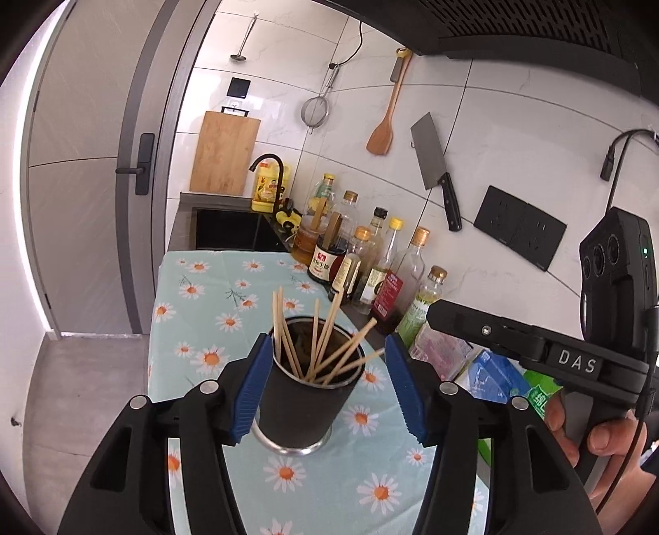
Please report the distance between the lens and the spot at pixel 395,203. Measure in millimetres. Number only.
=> 617
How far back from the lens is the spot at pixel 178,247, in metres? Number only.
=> 0.652
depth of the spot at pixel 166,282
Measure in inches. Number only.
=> 19.6
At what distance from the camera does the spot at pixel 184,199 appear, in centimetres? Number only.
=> 95.9
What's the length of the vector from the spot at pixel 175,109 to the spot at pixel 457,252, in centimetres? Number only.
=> 114.6
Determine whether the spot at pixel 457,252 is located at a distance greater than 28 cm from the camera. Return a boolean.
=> True
